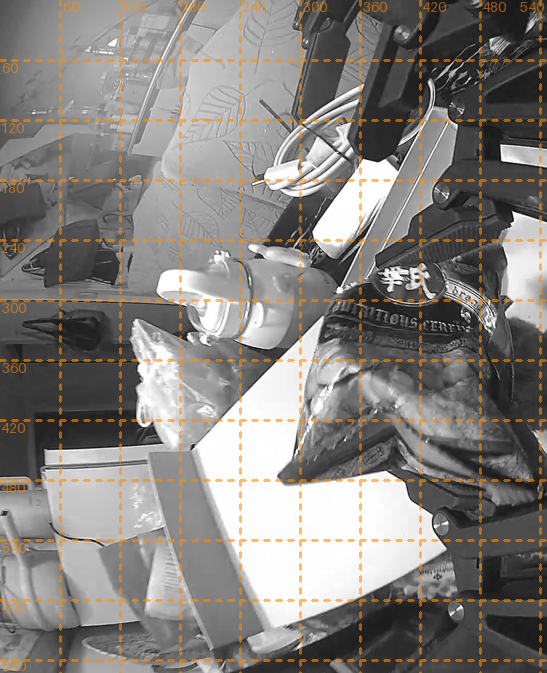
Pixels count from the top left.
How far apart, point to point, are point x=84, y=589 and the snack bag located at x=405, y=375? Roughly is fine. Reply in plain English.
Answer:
~927 mm
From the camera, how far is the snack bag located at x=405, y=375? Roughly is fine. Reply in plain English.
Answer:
Its depth is about 76 mm.
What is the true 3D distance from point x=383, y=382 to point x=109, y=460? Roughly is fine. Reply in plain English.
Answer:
About 899 mm apart.
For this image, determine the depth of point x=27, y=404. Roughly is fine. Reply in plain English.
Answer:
Looks like 2795 mm.
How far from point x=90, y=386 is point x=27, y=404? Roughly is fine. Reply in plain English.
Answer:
952 mm or so.
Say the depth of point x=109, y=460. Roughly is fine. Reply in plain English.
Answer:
Point x=109, y=460 sits about 752 mm away.
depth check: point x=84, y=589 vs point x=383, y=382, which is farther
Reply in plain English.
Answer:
My answer is point x=84, y=589.
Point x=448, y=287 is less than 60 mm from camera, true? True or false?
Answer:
false
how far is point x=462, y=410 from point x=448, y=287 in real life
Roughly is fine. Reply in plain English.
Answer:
roughly 47 mm
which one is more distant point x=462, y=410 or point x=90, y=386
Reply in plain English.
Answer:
Probably point x=90, y=386.
